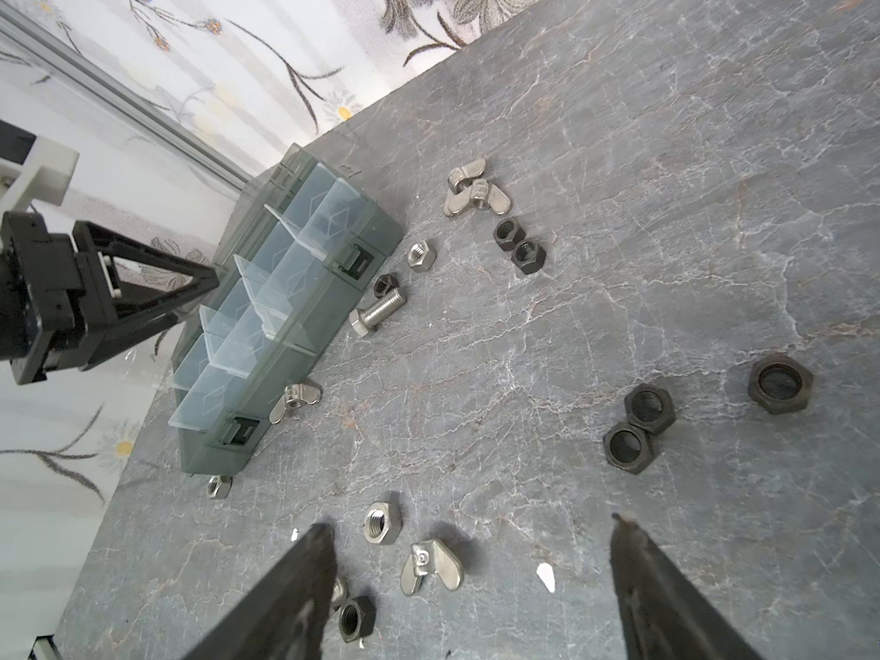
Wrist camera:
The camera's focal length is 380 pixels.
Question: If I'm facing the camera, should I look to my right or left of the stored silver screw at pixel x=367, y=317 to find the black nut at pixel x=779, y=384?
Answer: left

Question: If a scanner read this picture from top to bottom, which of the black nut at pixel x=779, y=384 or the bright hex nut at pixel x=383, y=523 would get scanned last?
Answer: the bright hex nut

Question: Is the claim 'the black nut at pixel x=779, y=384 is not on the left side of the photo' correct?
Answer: yes

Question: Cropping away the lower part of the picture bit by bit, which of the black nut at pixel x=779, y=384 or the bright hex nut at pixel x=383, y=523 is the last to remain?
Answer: the black nut

